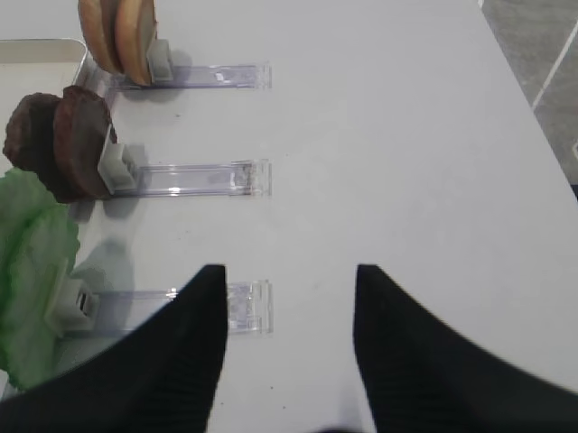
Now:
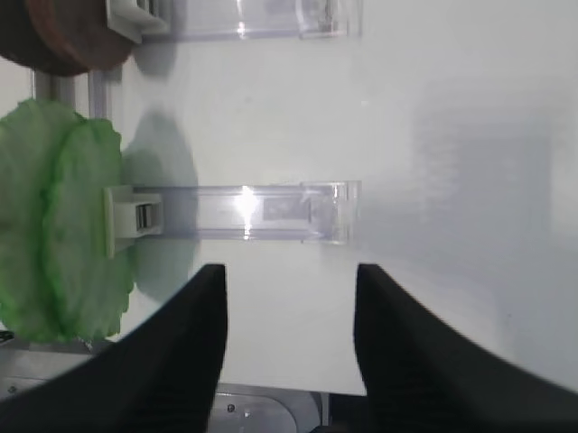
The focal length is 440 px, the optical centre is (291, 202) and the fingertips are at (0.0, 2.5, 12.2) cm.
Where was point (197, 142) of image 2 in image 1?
[140, 261]
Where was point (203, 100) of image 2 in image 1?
[152, 233]
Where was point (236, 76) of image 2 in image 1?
[180, 217]
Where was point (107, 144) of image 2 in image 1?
[71, 233]
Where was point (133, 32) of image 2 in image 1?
[110, 184]
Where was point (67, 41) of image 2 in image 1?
[73, 155]
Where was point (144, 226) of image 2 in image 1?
[80, 309]
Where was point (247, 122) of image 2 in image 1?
[184, 246]
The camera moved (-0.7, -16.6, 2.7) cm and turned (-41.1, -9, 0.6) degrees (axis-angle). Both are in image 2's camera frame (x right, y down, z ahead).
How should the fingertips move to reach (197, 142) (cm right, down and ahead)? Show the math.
Match in image 1: (140, 261)
Lens distortion: small
Corrected for the turn = (140, 261) rotated by (41.1, 9, -0.6) degrees = (196, -83)
Shift in y = -83 − 142 = -225 px
Pixels from centre = -83 − 202 = -285 px
Depth = (focal length × move down − pixels from centre × move ahead) / shift = (440 × (-16.6) − (-285) × 2.7) / (-225) = (-7304 − (-769.5)) / (-225) = -6534.5 / (-225) = 29.0 cm
Right of the camera = (x − centre x) × depth / focal length = (197 − 291) × 29.0 / 440 = -6.2 cm
Down from the camera = (y − centre y) × depth / focal length = (142 − 202) × 29.0 / 440 = -4.0 cm
From the fingertips = (right, down, depth) − fingertips = (-6.2, -4.0, 29.0) − (0.0, 2.5, 12.2) = (-6.2, -6.5, 16.8) cm
Between the fingers? no
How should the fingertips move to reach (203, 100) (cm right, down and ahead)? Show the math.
Match in image 1: (152, 233)
Lens distortion: small
Corrected for the turn = (152, 233) rotated by (41.1, 9, -0.6) degrees = (202, -123)
Shift in y = -123 − 100 = -223 px
Pixels from centre = -123 − 202 = -325 px
Depth = (focal length × move down − pixels from centre × move ahead) / shift = (440 × (-16.6) − (-325) × 2.7) / (-223) = (-7304 − (-877.5)) / (-223) = -6426.5 / (-223) = 28.8 cm
Right of the camera = (x − centre x) × depth / focal length = (203 − 291) × 28.8 / 440 = -5.8 cm
Down from the camera = (y − centre y) × depth / focal length = (100 − 202) × 28.8 / 440 = -6.7 cm
From the fingertips = (right, down, depth) − fingertips = (-5.8, -6.7, 28.8) − (0.0, 2.5, 12.2) = (-5.8, -9.2, 16.6) cm
Between the fingers? no
